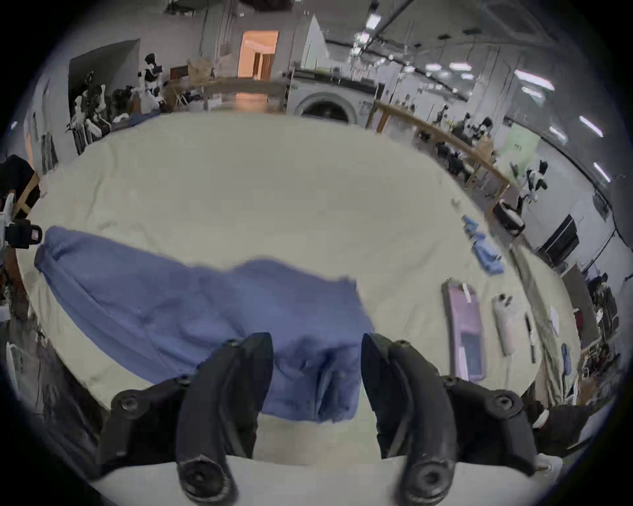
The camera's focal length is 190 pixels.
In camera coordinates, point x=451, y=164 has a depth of 2908 millimeters.
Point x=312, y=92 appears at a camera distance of 963 millimeters.
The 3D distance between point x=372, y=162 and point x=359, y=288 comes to 423 millimeters.
